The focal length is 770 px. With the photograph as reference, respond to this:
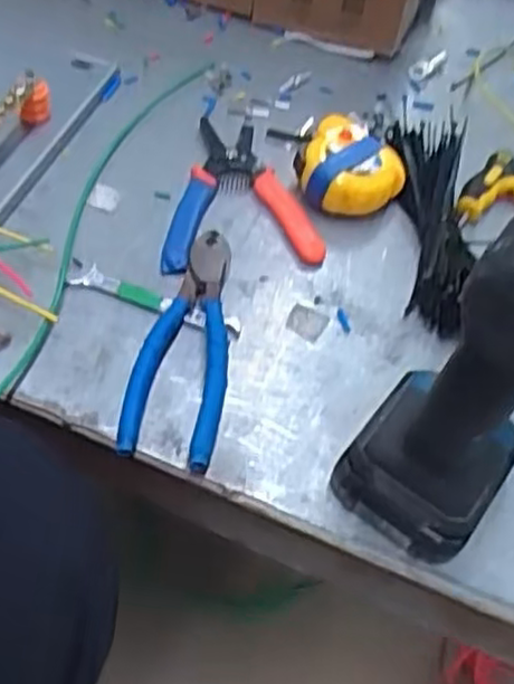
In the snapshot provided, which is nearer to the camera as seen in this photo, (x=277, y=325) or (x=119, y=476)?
(x=119, y=476)

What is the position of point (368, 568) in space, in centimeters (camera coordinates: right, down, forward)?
(5.8, 12.0, 42.4)

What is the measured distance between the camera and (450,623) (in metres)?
0.44

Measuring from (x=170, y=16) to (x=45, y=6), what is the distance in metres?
0.11

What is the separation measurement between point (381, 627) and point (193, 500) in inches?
18.64

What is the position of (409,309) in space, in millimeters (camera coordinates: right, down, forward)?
(98, -23, 518)

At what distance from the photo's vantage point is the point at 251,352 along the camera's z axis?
480 mm

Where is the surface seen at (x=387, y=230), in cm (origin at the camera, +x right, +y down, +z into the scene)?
(9.2, -8.1, 56.8)

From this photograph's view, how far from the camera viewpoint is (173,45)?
2.151 ft

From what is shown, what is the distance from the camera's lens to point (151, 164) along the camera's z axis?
0.56 metres

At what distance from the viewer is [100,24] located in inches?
25.58

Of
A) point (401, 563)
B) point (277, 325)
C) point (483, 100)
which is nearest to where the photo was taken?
point (401, 563)

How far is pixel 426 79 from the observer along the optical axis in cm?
68.7

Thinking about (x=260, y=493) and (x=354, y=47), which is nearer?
(x=260, y=493)

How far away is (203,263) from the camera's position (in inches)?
19.56

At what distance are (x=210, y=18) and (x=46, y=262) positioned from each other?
33.0 cm

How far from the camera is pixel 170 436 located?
439mm

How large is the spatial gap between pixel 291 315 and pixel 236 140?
0.548ft

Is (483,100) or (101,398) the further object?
(483,100)

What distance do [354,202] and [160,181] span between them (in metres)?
0.14

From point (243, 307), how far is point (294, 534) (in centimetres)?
15.0

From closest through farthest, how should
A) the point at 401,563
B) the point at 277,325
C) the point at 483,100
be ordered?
the point at 401,563 < the point at 277,325 < the point at 483,100

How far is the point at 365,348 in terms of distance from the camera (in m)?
0.50
